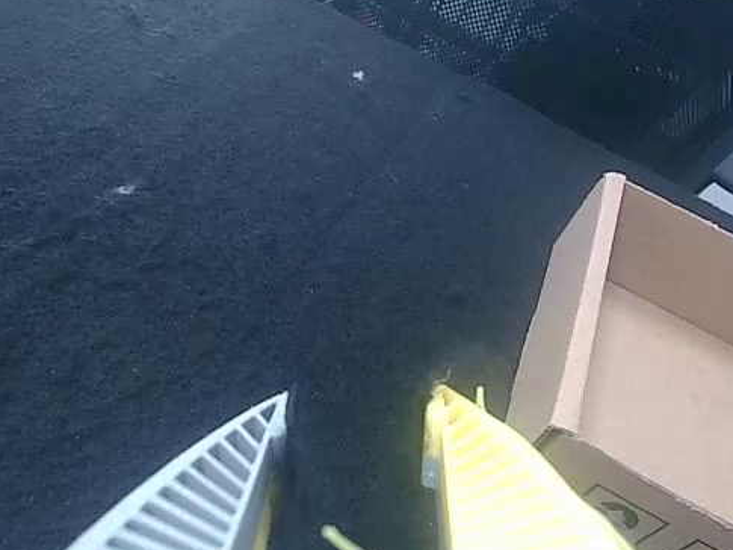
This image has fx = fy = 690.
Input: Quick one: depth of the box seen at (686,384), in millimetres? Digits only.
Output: 281
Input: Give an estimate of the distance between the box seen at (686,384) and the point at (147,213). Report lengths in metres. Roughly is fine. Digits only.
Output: 0.22
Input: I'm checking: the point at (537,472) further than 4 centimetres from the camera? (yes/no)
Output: yes
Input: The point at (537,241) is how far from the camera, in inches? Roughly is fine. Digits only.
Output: 12
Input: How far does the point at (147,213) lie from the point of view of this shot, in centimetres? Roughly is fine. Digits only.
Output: 25
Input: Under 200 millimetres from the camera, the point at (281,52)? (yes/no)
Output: no
